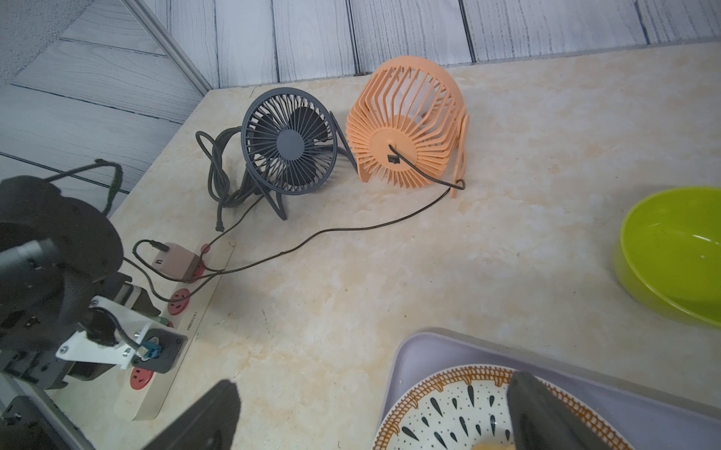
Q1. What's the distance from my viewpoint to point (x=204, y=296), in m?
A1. 0.368

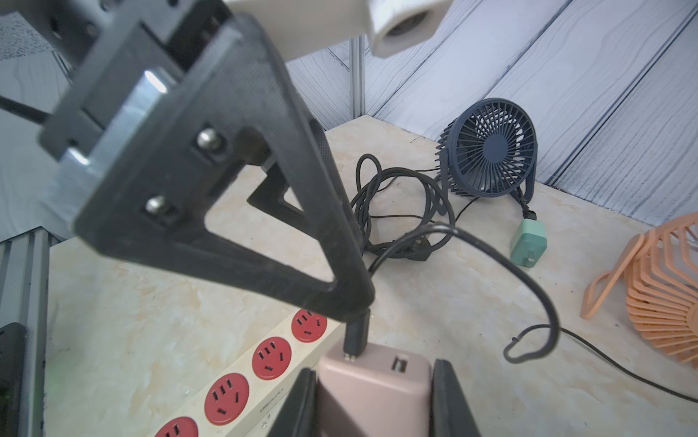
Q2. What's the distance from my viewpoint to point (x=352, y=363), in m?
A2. 0.081

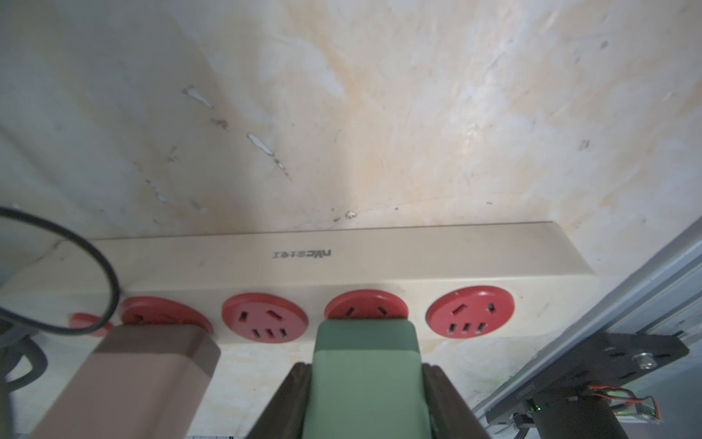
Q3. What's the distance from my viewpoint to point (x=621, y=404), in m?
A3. 0.178

